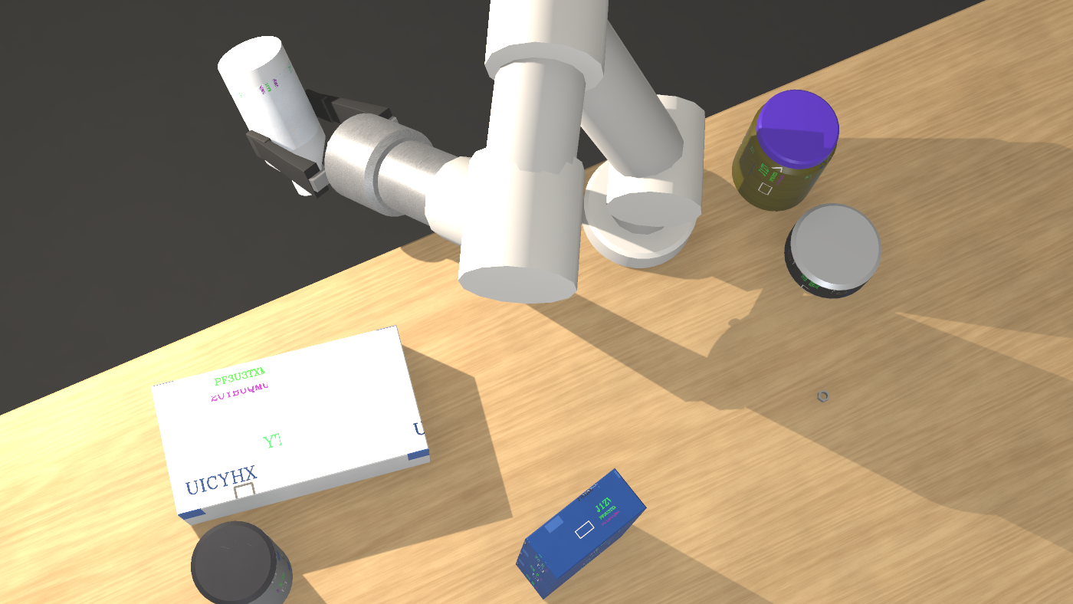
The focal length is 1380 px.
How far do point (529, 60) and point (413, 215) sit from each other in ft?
0.52

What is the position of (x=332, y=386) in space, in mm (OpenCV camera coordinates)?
(-174, 72, 1177)

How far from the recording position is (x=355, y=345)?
1.19 meters

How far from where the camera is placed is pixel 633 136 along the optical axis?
1067 millimetres

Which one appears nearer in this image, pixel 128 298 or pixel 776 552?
pixel 776 552

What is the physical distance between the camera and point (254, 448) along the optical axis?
1.16 metres

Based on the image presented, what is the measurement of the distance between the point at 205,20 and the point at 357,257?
1.411 feet

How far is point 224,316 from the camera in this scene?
74.23 inches

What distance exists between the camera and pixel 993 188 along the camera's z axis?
1.33 meters

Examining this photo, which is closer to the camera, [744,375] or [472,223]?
[472,223]

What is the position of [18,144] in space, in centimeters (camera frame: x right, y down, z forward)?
(-72.9, -22.1, 194.1)

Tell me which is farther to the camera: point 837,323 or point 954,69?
point 954,69

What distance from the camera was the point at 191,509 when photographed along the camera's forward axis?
3.739ft

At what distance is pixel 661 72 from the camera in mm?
2032

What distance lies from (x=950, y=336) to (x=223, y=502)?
2.213 ft

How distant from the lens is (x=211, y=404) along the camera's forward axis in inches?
45.91

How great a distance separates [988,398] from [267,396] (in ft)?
2.14
